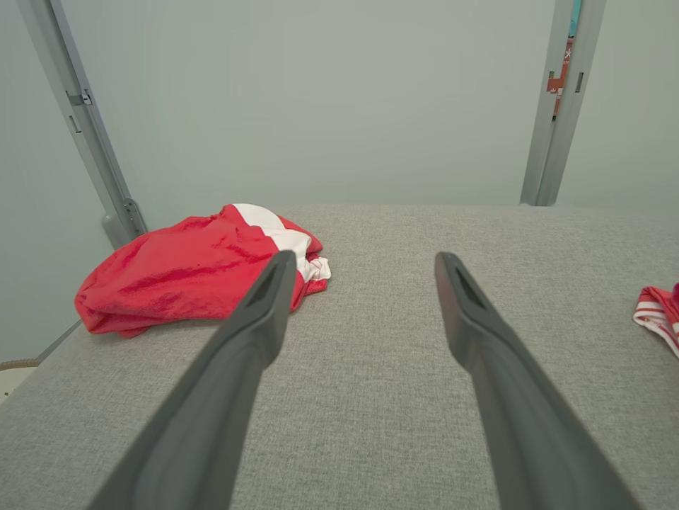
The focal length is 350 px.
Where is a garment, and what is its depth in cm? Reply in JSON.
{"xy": [180, 275], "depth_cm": 29.2}
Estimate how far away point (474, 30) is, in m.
0.60
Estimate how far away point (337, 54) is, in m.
0.65
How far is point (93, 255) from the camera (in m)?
0.75
